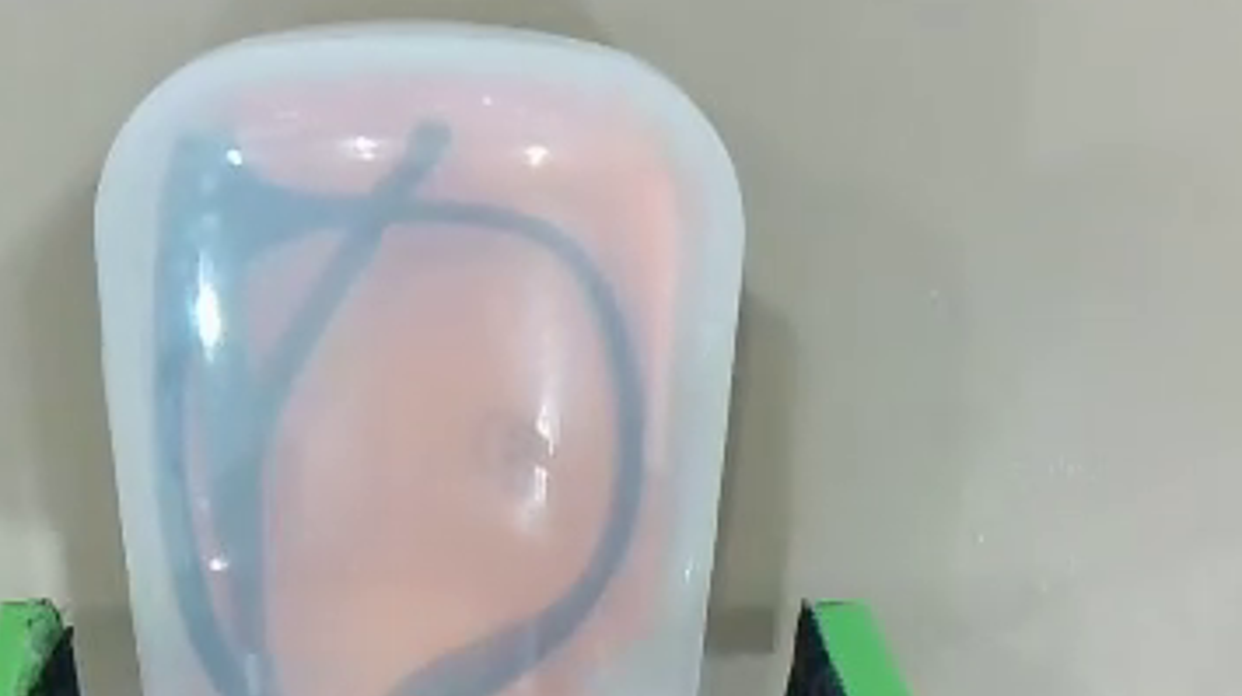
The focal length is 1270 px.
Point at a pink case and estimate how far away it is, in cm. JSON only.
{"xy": [421, 505], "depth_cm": 13.1}
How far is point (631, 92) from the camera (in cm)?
12.5
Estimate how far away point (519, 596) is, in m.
0.14
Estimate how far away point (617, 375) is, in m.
0.13
